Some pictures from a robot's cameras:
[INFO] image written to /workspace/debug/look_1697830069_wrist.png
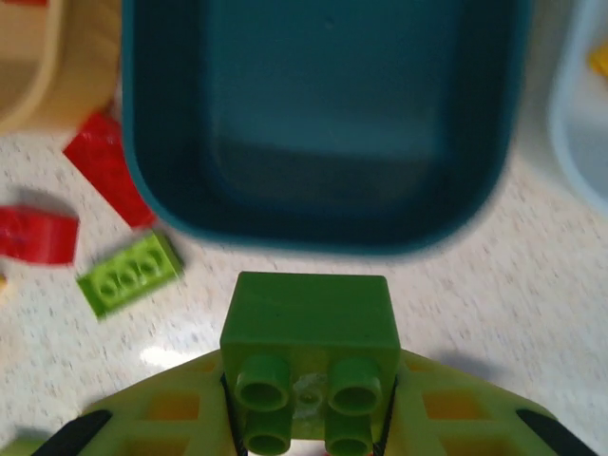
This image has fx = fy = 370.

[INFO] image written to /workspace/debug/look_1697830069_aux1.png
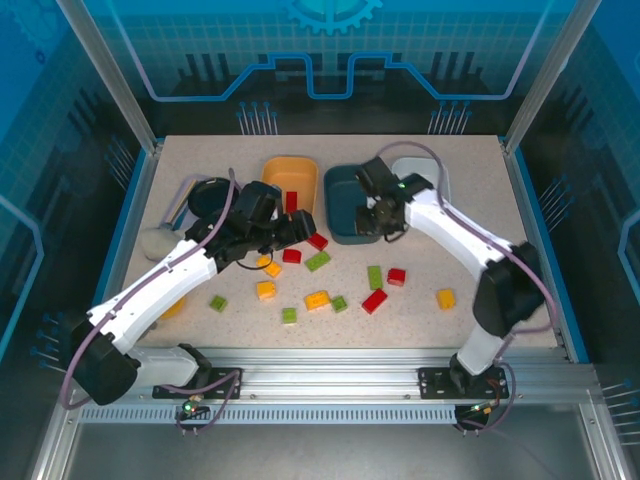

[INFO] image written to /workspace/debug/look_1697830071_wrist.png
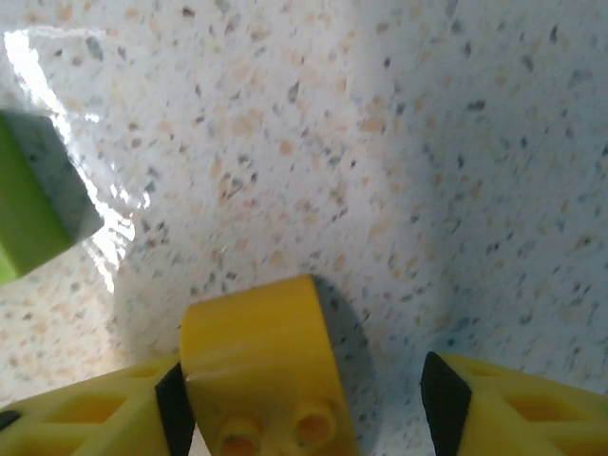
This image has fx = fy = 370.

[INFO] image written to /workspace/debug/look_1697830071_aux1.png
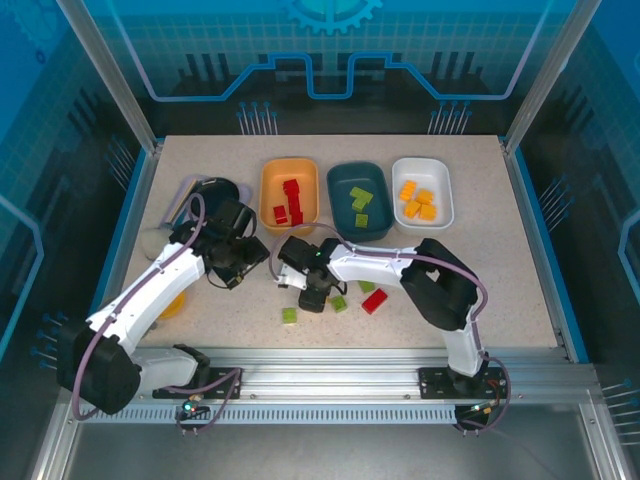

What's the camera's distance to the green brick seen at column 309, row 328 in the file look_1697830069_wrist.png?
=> Roughly 6.7cm.
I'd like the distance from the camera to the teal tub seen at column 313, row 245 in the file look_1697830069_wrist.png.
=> Roughly 16.0cm.
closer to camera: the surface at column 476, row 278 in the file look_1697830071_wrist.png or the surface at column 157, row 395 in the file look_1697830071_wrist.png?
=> The surface at column 157, row 395 in the file look_1697830071_wrist.png is nearer the lens.
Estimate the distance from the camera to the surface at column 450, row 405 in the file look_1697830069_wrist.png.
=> It's roughly 6.6cm from the lens.
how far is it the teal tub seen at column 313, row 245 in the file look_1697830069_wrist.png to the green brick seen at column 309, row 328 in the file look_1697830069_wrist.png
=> About 9.3cm, straight-line.
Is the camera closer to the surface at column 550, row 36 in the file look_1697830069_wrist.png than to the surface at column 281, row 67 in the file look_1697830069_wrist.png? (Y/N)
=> Y.
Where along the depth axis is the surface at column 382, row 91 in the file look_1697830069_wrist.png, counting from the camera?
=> Somewhere near 20.7cm.
